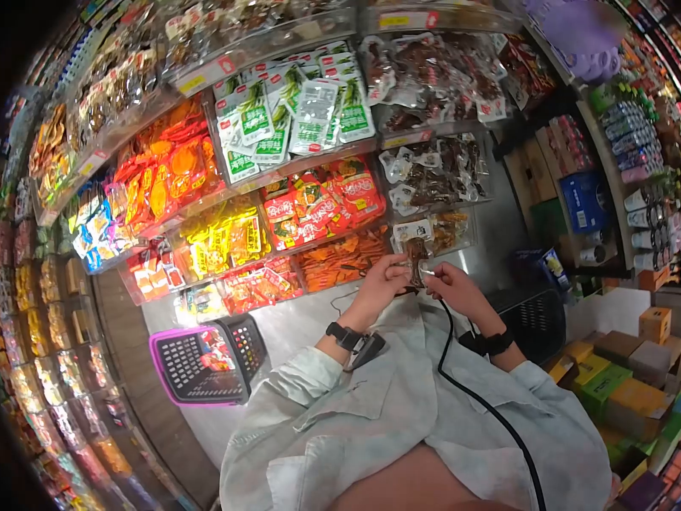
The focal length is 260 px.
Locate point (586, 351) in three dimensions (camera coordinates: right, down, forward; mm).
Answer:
(1559, 621, 1031)

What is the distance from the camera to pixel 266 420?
29.6cm

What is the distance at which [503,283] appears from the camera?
1.319 metres

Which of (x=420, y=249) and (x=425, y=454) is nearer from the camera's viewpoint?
(x=425, y=454)

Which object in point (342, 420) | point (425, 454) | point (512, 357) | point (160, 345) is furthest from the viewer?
point (160, 345)

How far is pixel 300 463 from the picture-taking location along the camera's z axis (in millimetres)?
159

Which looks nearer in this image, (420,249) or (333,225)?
(420,249)

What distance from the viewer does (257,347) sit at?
4.555 feet

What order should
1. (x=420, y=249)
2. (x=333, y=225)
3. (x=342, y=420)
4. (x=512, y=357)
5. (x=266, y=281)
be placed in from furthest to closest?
(x=266, y=281)
(x=333, y=225)
(x=420, y=249)
(x=512, y=357)
(x=342, y=420)

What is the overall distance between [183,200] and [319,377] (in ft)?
1.448

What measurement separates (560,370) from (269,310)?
179.0 cm

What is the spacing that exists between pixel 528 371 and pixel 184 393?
1.517 m

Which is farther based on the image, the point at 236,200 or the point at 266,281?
the point at 266,281

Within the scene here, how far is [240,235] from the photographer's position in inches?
26.51

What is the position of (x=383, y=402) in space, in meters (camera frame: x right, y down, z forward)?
(0.047, 0.176, 0.274)

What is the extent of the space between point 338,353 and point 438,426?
9.39 inches

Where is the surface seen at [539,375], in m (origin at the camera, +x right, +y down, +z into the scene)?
(0.336, 0.209, 0.318)

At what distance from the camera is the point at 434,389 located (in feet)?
0.907

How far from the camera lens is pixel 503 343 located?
365mm

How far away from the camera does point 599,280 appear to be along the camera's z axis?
0.964m

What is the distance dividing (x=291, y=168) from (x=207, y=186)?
178 mm

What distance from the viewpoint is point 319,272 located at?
85.0 centimetres

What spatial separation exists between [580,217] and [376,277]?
1067 millimetres
